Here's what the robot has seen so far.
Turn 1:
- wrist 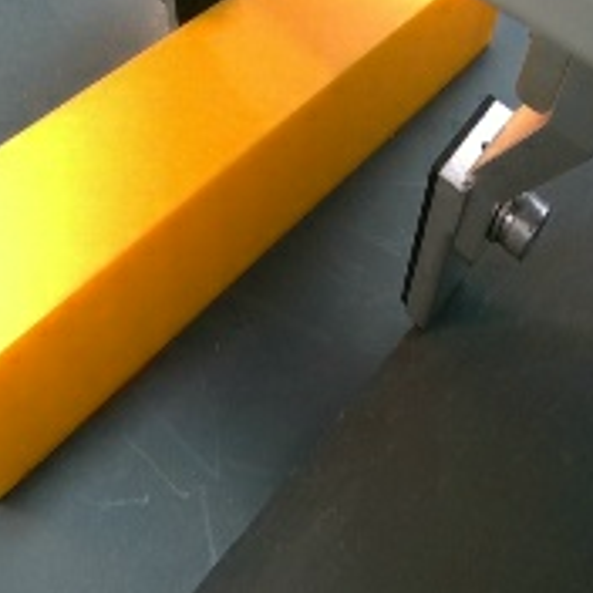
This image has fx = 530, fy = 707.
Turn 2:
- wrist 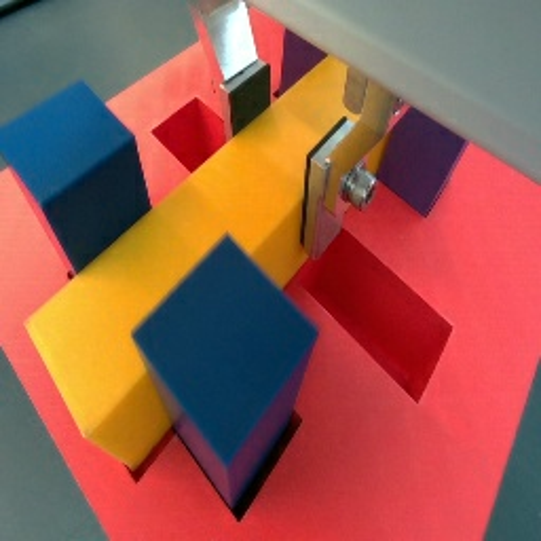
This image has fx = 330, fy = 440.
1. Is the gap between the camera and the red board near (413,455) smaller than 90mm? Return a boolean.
false
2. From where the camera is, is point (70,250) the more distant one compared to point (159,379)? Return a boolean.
true
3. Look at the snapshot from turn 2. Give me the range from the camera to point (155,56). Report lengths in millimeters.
299mm
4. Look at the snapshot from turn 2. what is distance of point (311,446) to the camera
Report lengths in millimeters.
117mm
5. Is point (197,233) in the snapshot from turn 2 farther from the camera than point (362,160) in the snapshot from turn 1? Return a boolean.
false
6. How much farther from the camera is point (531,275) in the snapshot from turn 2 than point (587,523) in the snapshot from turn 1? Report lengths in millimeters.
82mm
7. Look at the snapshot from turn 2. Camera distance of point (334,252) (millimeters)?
173mm
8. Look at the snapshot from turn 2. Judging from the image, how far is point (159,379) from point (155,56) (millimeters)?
292mm
